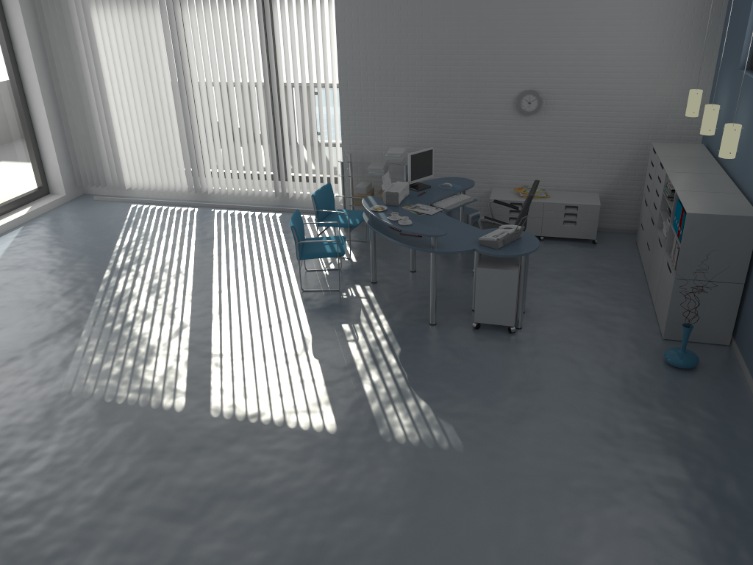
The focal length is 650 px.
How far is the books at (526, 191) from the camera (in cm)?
765.0
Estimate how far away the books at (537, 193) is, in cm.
764.2
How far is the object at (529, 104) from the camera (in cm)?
743.7
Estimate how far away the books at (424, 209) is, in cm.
647.4
